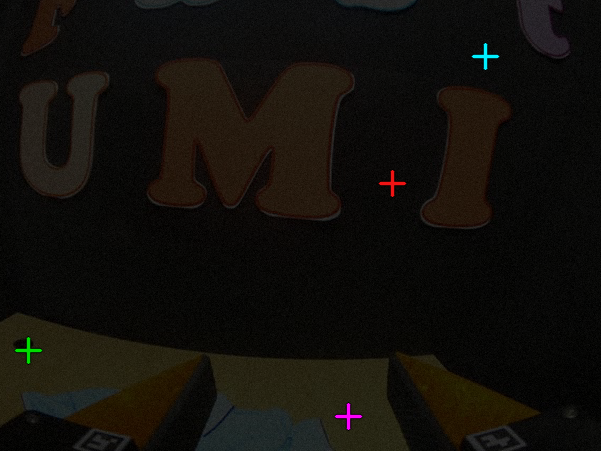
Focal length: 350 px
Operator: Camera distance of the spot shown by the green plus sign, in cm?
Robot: around 50.7 cm
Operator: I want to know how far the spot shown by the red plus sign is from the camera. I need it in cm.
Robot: around 56.9 cm
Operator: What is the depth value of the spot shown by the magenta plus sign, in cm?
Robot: around 48.1 cm
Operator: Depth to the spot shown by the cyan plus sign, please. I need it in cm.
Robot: around 50.7 cm
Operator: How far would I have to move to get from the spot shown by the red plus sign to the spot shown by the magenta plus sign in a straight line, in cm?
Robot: around 45.9 cm
